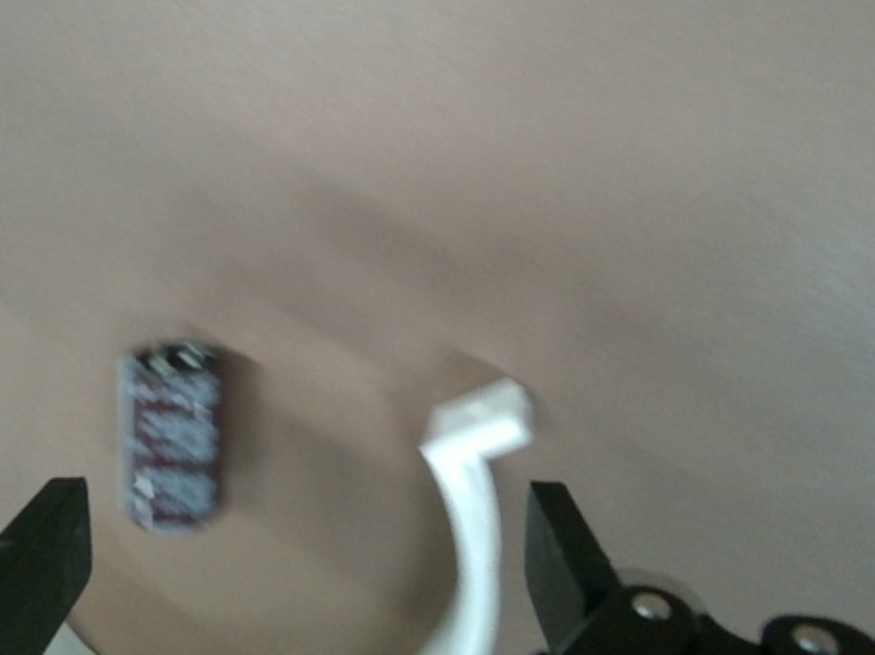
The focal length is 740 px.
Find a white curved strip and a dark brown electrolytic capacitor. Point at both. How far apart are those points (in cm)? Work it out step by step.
White curved strip: pixel (482, 424), depth ≈ 18.5 cm
Dark brown electrolytic capacitor: pixel (170, 394), depth ≈ 19.9 cm
Difference across the image ≈ 8.1 cm
Depth difference = 19.9 − 18.5 = 1.4 cm
Total distance = √(difference across the image² + depth difference²) = √(8.1² + 1.4²) = 8.2 cm
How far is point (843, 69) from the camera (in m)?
0.18
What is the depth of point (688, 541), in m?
0.21
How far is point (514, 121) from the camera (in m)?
0.19
